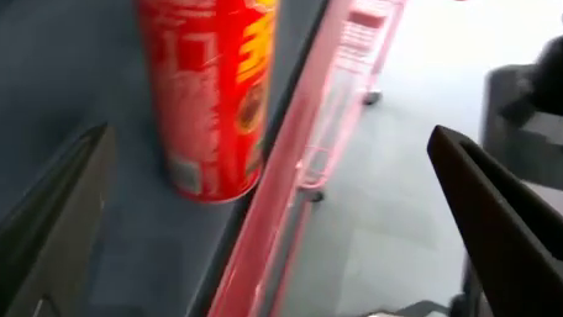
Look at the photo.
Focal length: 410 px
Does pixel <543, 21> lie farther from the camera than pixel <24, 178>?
Yes
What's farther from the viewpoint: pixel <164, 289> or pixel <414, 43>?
pixel <414, 43>
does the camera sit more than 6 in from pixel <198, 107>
Yes
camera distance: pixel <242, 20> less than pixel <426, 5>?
Yes
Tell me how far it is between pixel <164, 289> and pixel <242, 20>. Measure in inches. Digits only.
6.2
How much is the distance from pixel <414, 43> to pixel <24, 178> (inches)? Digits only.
73.7
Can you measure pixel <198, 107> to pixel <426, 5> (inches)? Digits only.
83.8
